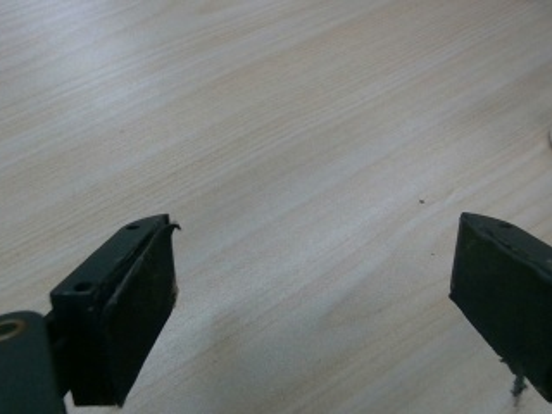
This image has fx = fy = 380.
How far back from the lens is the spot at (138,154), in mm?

208 millimeters.

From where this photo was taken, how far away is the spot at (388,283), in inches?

6.8 inches.

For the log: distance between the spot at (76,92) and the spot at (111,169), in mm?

66 millimeters.

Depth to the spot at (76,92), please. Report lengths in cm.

23.1 centimeters.

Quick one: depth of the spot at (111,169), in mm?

204 millimeters.

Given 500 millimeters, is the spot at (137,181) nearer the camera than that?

Yep.

